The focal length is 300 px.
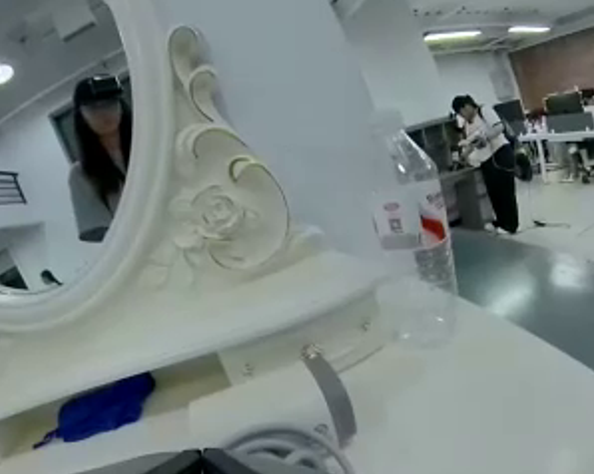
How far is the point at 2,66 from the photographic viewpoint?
258.8 cm

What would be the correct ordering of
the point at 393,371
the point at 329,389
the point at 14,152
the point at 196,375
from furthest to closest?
1. the point at 14,152
2. the point at 196,375
3. the point at 393,371
4. the point at 329,389

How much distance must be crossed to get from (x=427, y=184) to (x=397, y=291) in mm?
106

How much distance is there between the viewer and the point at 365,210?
17.16 inches

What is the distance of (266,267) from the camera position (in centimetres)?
38.4

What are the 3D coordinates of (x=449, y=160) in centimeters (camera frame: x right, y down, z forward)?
(175.4, -90.1, 353.9)

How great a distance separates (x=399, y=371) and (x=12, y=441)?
1.737 feet

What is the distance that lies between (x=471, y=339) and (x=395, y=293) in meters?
0.10

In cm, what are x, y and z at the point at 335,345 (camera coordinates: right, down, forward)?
(4.2, 10.5, 29.1)

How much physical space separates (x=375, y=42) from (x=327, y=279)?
12.484 ft

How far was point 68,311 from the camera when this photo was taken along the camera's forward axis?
311 millimetres

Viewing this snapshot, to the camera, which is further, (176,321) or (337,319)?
(176,321)

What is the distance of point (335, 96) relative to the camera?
41.8 centimetres

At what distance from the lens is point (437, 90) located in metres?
3.64

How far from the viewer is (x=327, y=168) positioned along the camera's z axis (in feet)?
1.35

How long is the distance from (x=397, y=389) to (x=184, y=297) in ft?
0.89

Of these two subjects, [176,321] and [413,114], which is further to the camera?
[413,114]

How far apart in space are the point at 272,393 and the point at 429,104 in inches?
161.35

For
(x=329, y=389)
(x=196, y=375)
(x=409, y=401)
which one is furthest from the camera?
(x=196, y=375)

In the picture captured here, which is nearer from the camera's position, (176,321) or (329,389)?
(329,389)

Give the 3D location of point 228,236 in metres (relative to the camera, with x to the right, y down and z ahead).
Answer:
(-0.082, -0.003, 0.361)

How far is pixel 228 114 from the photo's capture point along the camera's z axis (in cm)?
35.6

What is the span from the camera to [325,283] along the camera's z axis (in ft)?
1.05
